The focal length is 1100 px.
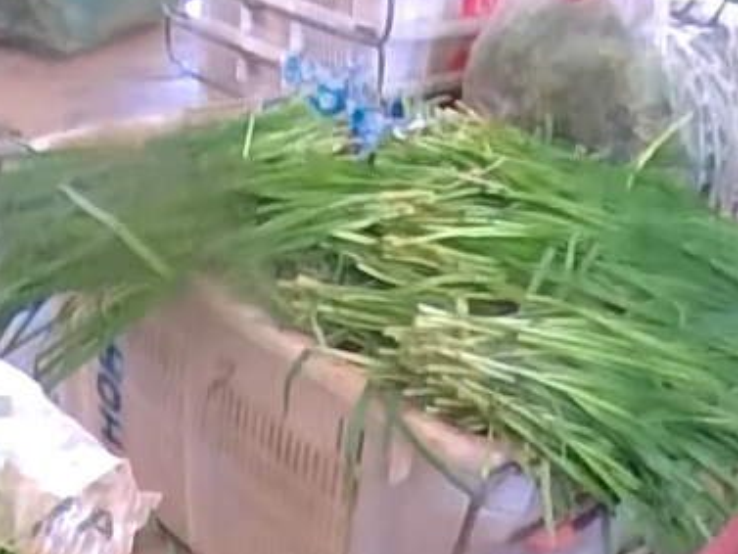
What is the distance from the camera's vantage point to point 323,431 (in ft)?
2.800

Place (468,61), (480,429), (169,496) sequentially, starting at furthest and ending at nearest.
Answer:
(468,61) > (169,496) > (480,429)

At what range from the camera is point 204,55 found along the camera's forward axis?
1534 millimetres

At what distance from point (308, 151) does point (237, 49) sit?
481 mm

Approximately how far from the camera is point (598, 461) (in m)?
0.770

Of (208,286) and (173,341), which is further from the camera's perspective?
(173,341)

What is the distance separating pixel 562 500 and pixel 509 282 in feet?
0.550

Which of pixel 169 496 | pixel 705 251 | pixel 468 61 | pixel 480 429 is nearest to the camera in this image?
pixel 480 429

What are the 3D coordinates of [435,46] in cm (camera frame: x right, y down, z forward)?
(8.4, -29.1, 138.1)

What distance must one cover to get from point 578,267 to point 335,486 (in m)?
0.257

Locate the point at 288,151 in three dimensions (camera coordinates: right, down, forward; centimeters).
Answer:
(-7.2, -11.3, 98.3)

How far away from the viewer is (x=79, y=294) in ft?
2.897

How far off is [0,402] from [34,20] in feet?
4.656

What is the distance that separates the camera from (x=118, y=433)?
1.099 metres

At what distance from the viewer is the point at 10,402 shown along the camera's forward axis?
647 mm

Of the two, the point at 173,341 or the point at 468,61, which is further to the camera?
the point at 468,61

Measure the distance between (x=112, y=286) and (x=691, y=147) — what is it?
27.68 inches

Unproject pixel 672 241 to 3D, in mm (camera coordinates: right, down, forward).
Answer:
(249, -29, 911)

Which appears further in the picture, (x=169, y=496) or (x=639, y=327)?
(x=169, y=496)

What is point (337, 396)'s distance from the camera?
82.1cm

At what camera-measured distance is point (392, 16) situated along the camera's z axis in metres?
1.261

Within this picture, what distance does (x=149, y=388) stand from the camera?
1033 mm

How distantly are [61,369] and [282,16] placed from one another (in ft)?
2.150
